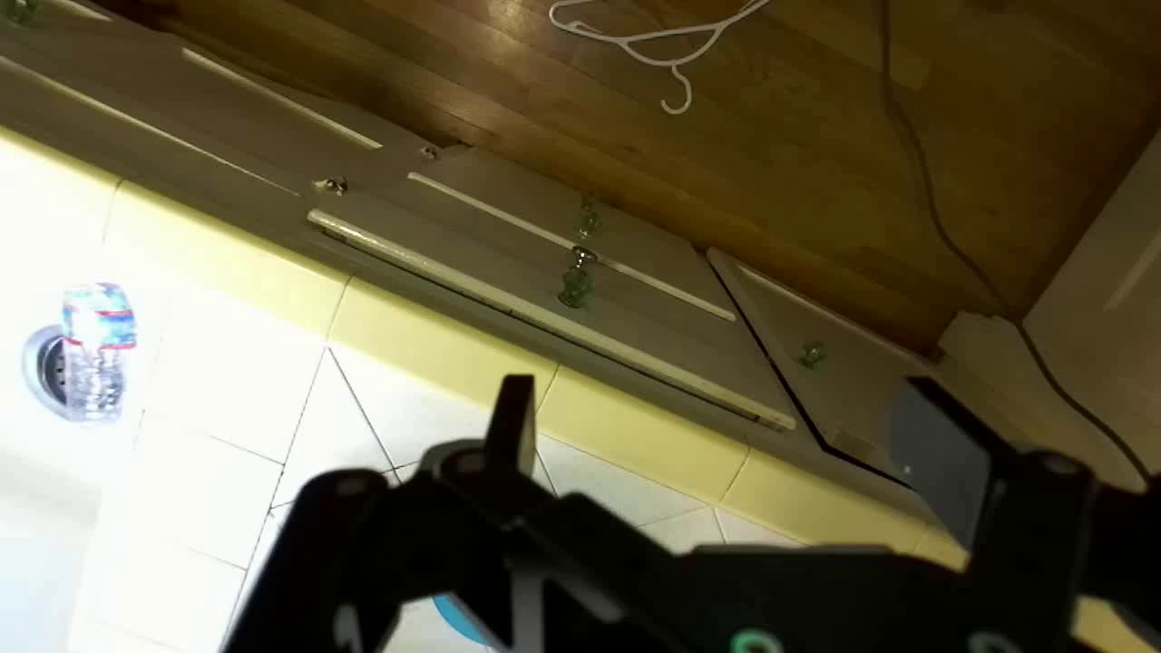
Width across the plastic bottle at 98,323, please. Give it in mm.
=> 47 millimetres
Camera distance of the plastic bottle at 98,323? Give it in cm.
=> 47.0 centimetres
